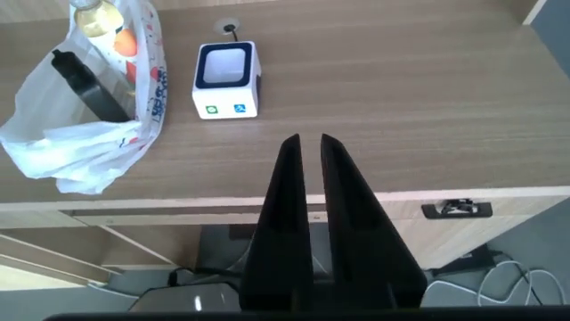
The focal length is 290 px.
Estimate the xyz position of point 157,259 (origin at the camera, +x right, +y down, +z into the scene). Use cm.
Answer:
(-42.5, 33.7, 96.5)

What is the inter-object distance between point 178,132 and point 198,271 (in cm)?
73.0

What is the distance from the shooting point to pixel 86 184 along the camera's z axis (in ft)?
1.292

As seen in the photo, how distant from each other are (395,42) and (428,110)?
169 mm

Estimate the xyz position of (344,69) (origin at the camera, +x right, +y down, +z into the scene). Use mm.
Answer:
(106, -158, 521)

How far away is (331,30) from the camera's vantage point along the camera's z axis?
0.583m

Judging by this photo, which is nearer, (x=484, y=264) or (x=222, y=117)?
(x=222, y=117)

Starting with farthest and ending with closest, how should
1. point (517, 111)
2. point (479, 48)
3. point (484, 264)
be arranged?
point (484, 264)
point (479, 48)
point (517, 111)

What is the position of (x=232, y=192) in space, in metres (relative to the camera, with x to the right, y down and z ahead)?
(-0.074, 0.047, 0.407)

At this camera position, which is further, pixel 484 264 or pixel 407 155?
pixel 484 264

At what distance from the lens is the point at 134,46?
1.552 feet

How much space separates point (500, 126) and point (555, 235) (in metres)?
0.931

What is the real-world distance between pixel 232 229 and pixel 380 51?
2.730 ft

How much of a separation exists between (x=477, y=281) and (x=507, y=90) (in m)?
0.768

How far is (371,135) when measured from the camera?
443 millimetres

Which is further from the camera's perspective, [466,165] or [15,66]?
[15,66]

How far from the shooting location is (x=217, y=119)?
47.9 centimetres

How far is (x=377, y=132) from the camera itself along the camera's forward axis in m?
0.446

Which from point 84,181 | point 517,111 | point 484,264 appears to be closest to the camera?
point 84,181

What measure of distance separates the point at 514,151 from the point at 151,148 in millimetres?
541

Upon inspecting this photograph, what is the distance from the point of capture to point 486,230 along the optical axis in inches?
22.88

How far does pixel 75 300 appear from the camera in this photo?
1.013 meters

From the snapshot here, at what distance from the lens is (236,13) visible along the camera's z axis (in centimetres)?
63.4
